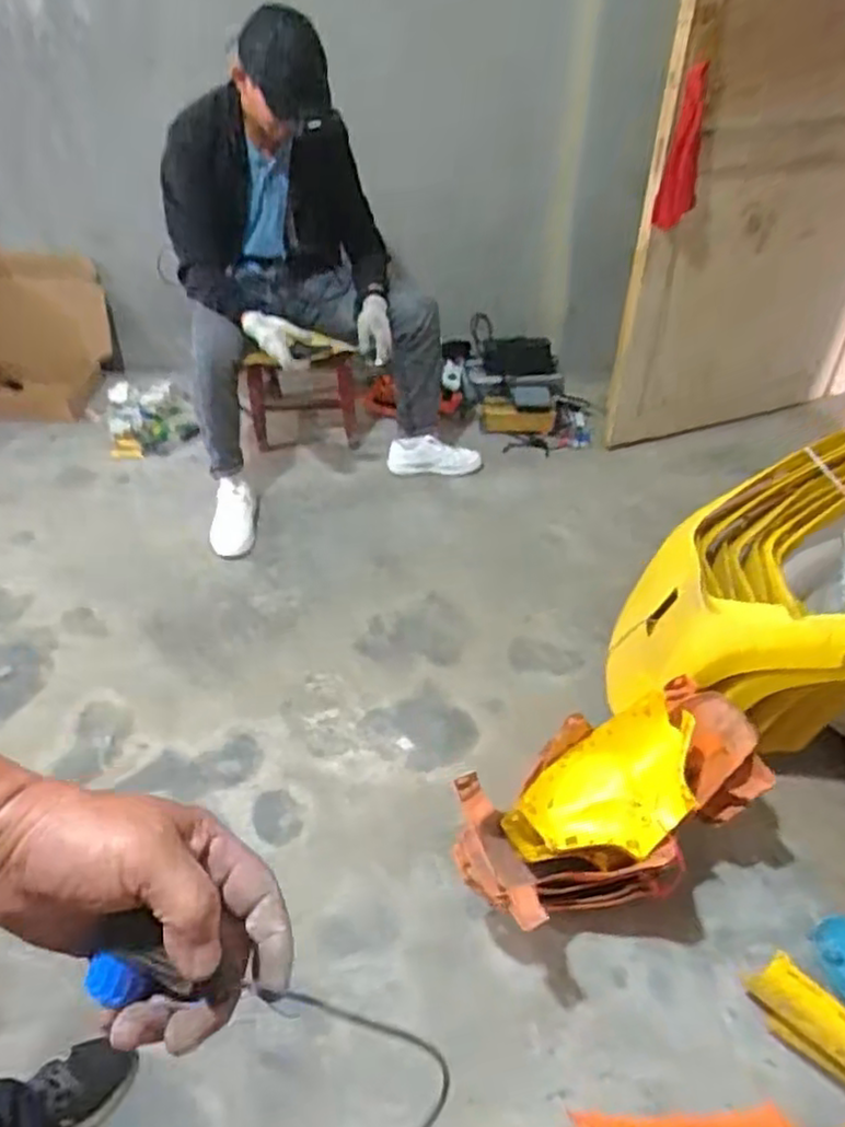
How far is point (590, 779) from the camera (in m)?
1.09
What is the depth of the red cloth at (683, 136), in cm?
168.0
